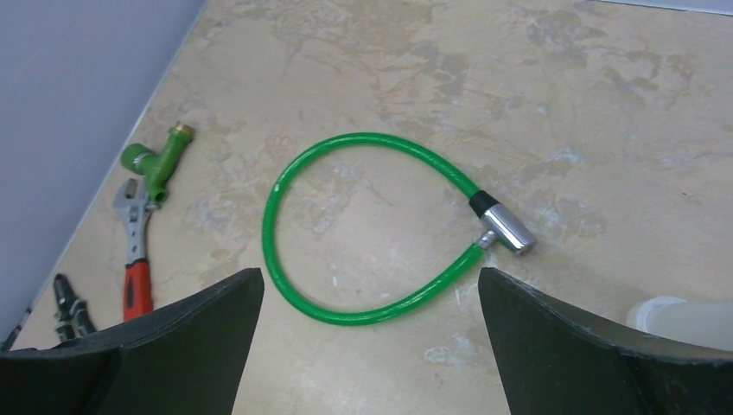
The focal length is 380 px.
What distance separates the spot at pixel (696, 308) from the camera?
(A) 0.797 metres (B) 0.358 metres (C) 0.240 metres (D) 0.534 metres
(C) 0.240 metres
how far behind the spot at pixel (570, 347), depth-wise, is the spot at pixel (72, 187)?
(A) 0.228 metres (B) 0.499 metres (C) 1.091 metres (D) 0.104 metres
(B) 0.499 metres
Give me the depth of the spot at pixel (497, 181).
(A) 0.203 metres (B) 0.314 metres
(B) 0.314 metres
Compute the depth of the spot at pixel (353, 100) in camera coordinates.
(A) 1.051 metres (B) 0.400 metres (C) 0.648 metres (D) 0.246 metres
(B) 0.400 metres
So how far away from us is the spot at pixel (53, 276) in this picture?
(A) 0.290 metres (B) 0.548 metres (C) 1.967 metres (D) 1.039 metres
(B) 0.548 metres
